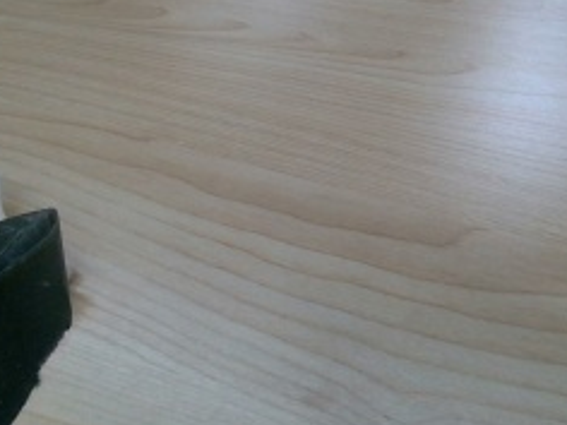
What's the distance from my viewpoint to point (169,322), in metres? 0.166 m
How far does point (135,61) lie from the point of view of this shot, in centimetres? 25.8 cm
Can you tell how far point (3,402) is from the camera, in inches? 2.8 in
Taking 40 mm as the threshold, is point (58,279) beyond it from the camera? yes
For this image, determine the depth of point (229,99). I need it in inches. 9.3 in
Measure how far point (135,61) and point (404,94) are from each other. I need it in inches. 5.2 in
